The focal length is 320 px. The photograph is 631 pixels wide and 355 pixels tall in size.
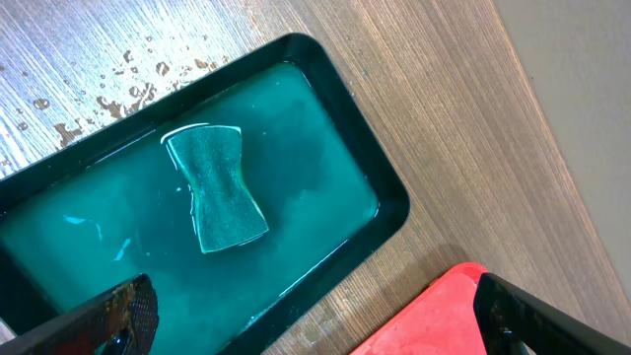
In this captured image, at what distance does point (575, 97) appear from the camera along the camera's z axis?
1.270 feet

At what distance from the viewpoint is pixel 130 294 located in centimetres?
8.3

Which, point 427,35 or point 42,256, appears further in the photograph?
point 427,35

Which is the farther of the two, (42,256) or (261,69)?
(261,69)

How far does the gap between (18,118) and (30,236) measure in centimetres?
8.1

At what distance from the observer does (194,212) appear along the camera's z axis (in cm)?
25.2

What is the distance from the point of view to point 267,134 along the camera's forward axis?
279 millimetres

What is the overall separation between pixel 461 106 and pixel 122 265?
1.225 feet

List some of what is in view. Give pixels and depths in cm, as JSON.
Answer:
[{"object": "green tray", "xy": [315, 168], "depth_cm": 29.4}, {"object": "sponge", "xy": [217, 188], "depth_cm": 23.5}]

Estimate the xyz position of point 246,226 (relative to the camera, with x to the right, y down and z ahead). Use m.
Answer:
(-0.052, 0.035, 0.237)

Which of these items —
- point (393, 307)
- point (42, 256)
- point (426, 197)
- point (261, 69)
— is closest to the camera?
point (42, 256)

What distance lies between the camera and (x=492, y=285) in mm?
86

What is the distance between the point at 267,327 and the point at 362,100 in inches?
8.88

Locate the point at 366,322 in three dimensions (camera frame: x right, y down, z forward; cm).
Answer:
(4.8, 13.9, 30.7)

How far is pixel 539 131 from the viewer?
0.423m

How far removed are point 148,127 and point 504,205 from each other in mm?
392

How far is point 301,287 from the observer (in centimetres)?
27.7

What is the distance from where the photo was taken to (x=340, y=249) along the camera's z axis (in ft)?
0.968
